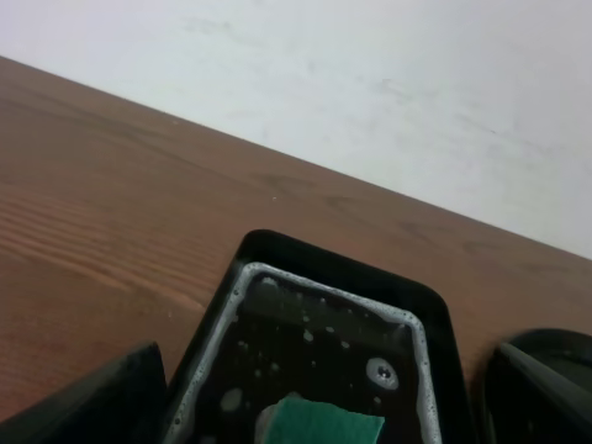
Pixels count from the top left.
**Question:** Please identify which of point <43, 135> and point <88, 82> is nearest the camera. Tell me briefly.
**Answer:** Between point <43, 135> and point <88, 82>, the lens is nearest to point <43, 135>.

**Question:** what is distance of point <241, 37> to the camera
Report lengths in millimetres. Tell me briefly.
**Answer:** The estimated depth of point <241, 37> from the camera is 508mm.

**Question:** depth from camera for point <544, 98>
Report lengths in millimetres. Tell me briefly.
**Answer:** Along the camera's viewing axis, point <544, 98> is 517mm out.

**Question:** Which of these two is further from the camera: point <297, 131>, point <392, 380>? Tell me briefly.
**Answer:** Seen from the camera, of point <297, 131> and point <392, 380> the further one is point <297, 131>.

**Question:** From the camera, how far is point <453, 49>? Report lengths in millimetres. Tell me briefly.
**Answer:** Seen from the camera, point <453, 49> lies at a depth of 495mm.

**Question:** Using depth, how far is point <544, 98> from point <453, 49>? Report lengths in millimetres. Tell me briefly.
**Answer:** Measured in 3D, the distance from point <544, 98> to point <453, 49> is 148mm.

